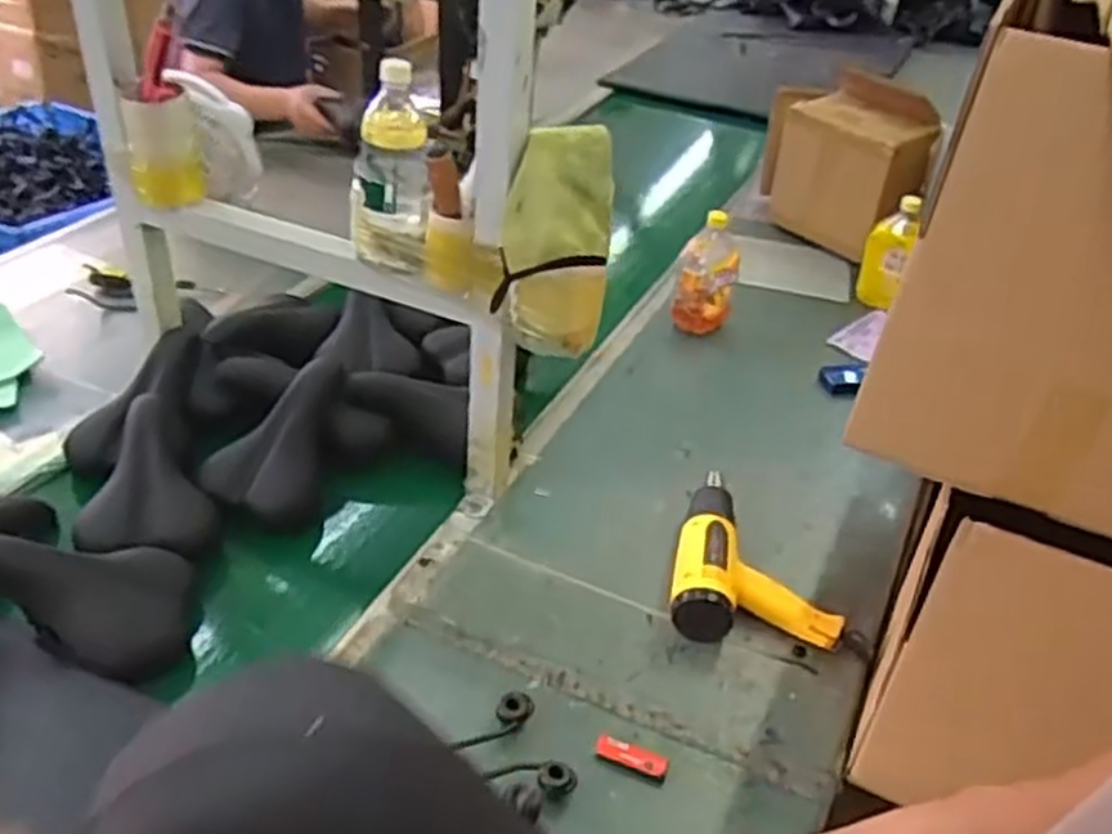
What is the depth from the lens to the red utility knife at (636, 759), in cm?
97.0
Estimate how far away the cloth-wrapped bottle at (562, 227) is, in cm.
101.5
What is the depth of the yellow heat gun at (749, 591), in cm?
117.8
